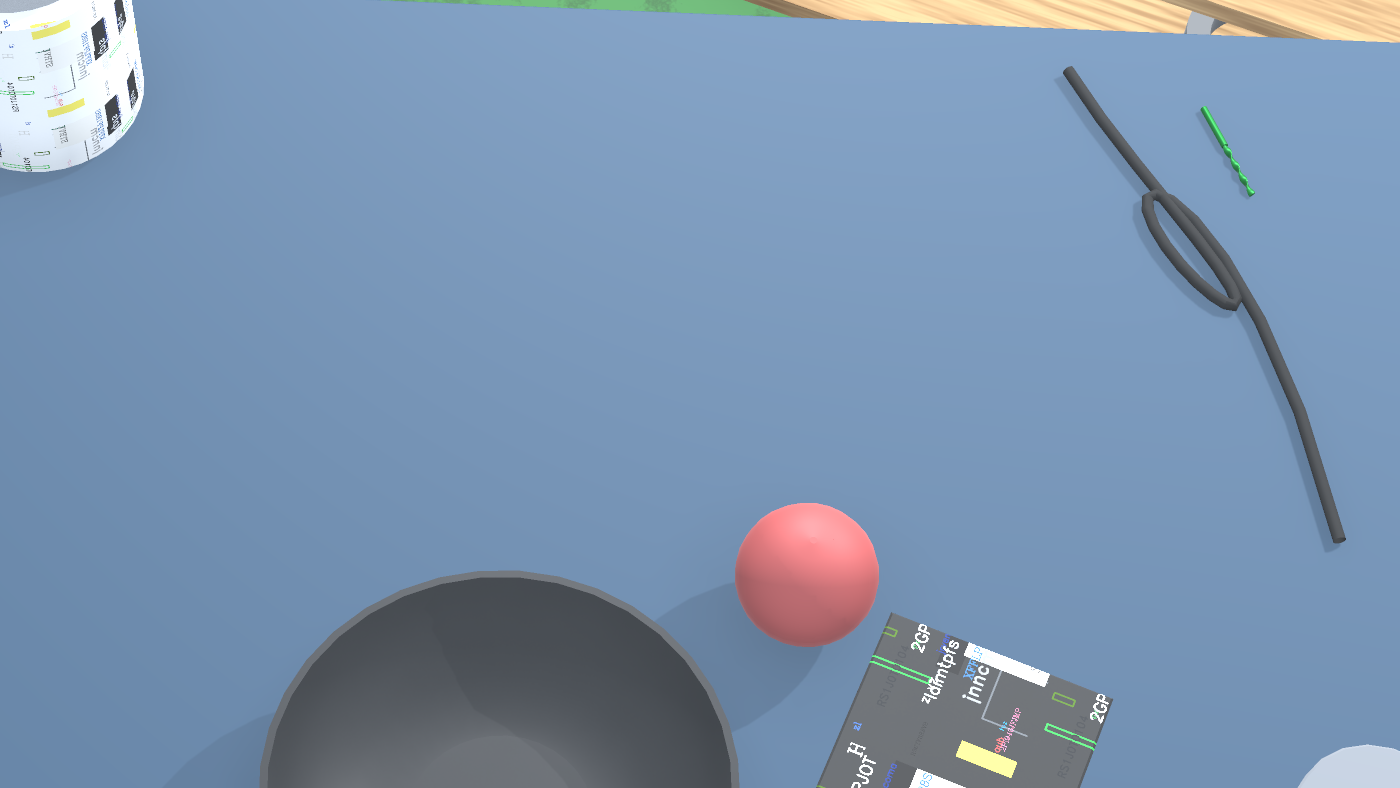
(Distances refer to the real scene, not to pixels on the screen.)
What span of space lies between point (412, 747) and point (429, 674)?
29mm

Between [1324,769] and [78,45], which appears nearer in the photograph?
[1324,769]

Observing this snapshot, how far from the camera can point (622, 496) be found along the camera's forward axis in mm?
1245

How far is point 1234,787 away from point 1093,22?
3.830 feet

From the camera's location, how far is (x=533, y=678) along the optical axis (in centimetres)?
118.9

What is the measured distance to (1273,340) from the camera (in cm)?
129.8

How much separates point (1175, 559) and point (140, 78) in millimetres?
487

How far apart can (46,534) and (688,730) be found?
0.895ft

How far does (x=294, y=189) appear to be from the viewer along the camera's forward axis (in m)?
1.31

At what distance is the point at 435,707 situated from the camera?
3.881 ft

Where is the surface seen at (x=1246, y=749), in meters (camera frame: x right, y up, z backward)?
(0.216, -0.140, -1.202)

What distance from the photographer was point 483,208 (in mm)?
1316

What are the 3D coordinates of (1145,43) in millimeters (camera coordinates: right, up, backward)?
(202, 159, -1385)

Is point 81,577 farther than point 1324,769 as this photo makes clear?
Yes

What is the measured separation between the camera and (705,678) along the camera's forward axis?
1.16m

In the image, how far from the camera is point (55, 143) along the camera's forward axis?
1.29m

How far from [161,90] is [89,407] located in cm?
16.4

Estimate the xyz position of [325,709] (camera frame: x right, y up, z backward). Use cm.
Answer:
(-14.3, -12.0, -116.1)

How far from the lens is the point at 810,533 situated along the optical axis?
1177 mm

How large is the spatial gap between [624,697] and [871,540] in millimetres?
130
